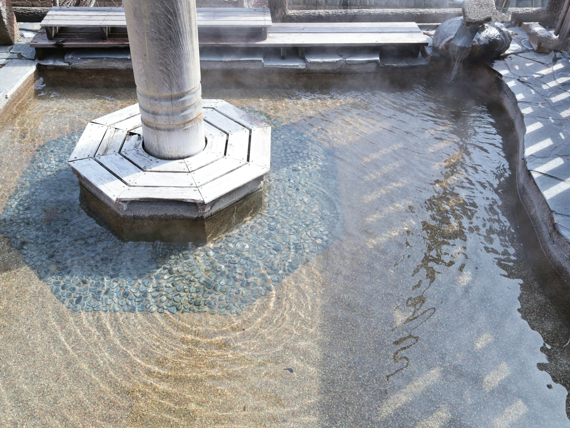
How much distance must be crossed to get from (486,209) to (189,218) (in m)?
2.74

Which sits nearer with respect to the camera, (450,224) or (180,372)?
(180,372)

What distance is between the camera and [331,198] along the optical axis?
4.02 metres

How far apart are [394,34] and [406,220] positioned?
3.65m

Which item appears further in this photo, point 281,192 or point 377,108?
point 377,108

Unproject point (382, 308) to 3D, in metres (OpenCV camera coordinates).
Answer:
(0.71, 0.69, 3.07)

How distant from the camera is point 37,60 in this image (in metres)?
5.69

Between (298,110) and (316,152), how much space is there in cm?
102

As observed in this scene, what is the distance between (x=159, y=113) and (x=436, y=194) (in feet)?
8.76

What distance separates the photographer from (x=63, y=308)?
117 inches

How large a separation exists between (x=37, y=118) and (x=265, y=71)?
299 centimetres

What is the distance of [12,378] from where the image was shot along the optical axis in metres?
2.55

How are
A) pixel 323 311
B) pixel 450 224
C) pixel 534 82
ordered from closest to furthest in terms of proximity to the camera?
pixel 323 311, pixel 450 224, pixel 534 82

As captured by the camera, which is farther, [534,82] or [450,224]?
[534,82]

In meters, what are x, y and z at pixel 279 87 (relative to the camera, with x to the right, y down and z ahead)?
(-0.08, -1.77, 5.91)

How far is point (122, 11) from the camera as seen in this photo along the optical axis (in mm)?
5978

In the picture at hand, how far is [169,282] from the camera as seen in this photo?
3180 millimetres

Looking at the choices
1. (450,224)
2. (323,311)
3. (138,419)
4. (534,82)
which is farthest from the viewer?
(534,82)

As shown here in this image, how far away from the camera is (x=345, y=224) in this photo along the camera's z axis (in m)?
3.77

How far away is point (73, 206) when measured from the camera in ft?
12.4

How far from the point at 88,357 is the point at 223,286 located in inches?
39.6

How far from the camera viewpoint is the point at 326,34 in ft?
20.3

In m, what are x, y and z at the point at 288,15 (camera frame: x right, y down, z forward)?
(0.05, -3.06, 6.50)
